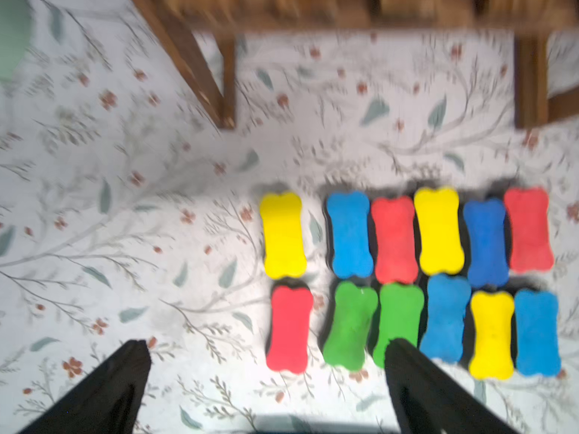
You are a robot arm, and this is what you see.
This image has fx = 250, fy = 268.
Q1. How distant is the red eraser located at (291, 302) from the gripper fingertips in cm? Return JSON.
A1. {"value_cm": 13.5}

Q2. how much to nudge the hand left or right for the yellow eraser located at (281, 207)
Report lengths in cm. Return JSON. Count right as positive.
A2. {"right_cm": 1.7}

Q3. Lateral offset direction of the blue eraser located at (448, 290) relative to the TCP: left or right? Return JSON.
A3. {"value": "right"}

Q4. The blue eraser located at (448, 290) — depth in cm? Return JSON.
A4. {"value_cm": 22.2}

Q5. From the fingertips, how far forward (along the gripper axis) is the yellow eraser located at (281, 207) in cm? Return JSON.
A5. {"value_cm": 14.1}

